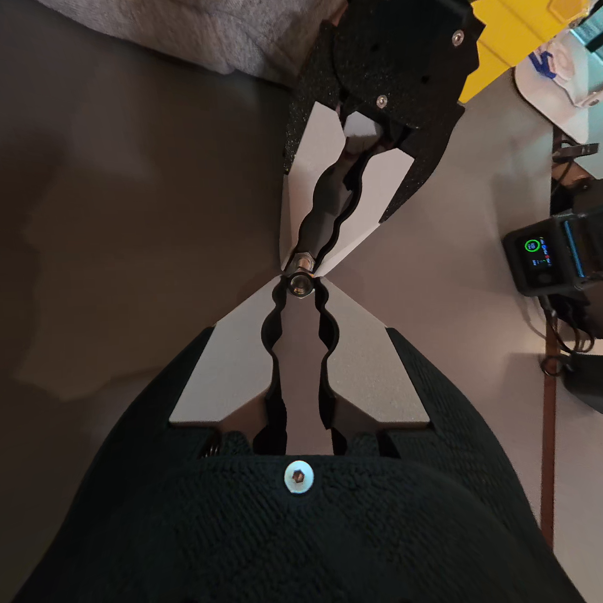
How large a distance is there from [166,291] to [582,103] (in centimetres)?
63.2

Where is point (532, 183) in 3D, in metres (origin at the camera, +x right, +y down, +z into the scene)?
(0.301, -0.154, 0.330)

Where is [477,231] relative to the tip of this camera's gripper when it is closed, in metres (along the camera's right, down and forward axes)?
(0.195, -0.064, 0.127)

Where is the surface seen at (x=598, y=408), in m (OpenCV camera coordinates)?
(0.340, 0.123, 0.290)

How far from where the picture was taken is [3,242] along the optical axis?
0.141 m

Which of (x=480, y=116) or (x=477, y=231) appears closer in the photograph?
(x=477, y=231)

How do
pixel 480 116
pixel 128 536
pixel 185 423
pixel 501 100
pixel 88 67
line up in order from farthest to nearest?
pixel 501 100 → pixel 480 116 → pixel 88 67 → pixel 185 423 → pixel 128 536

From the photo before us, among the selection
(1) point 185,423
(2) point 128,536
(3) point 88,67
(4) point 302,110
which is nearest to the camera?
(2) point 128,536

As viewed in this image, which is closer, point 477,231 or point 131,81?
point 131,81

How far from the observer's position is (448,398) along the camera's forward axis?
0.229 feet

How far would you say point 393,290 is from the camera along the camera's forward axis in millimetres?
230

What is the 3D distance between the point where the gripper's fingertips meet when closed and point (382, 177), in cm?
8.0

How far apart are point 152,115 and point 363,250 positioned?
0.618 ft

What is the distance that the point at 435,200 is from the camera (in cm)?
26.5

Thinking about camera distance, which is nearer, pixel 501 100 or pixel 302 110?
pixel 302 110

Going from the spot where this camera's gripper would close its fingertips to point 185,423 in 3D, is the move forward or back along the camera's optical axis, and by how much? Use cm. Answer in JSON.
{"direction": "back", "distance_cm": 8.9}

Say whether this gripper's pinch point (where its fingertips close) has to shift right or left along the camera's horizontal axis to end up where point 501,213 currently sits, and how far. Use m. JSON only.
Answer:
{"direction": "right", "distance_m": 0.236}

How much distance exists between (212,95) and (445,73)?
0.164 meters

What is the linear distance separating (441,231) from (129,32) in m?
0.294

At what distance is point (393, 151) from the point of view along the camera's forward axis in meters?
0.149

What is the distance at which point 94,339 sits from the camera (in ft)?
0.490

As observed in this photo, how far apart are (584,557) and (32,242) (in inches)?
21.50

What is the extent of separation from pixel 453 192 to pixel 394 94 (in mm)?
184

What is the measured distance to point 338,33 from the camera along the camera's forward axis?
0.125m

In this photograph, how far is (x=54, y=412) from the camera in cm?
13.8

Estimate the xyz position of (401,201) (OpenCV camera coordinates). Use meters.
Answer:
(0.063, -0.063, 0.160)

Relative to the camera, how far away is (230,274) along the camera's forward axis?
0.182 meters
